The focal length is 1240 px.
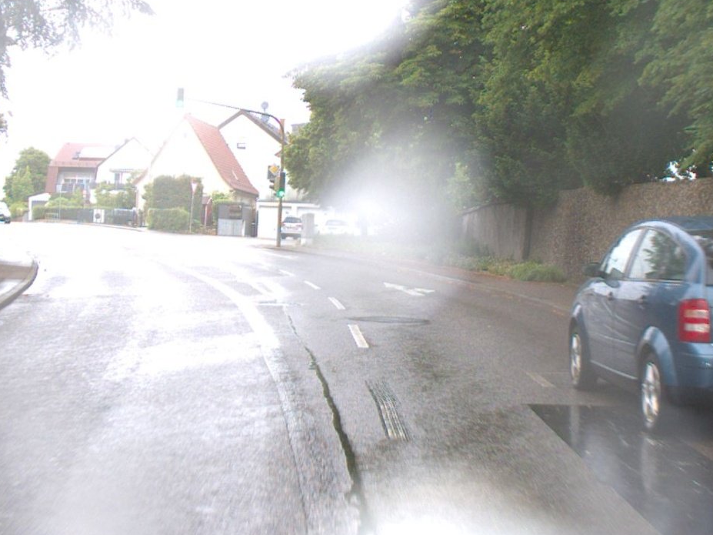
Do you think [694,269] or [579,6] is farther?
[579,6]

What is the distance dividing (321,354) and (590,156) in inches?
569

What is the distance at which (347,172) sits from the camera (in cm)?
5722

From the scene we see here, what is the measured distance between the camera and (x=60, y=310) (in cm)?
1881

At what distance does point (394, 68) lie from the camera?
36462 mm

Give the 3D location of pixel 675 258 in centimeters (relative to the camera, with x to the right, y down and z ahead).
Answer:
(225, -6, 876)

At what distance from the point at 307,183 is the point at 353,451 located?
2175 inches

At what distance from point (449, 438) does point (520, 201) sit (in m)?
26.6

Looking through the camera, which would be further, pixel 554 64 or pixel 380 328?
pixel 554 64

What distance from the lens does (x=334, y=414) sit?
960cm

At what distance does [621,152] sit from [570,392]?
51.6 feet

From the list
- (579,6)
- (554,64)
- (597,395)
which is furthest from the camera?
(554,64)

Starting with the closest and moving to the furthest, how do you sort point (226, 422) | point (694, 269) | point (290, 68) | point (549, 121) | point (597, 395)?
point (694, 269) < point (226, 422) < point (597, 395) < point (549, 121) < point (290, 68)

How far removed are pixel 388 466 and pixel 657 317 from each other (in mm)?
2393

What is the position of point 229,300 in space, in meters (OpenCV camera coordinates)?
(-2.18, 0.54, 21.46)

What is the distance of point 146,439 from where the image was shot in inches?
333

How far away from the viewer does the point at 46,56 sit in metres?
28.3

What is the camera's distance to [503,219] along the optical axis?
135 feet

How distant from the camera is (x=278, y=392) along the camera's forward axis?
1070 centimetres

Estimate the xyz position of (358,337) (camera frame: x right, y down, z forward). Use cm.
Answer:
(2, 83, 1561)

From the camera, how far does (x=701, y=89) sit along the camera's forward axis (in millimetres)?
19050

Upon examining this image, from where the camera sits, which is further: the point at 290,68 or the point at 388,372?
the point at 290,68

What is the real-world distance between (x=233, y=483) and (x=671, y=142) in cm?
2004
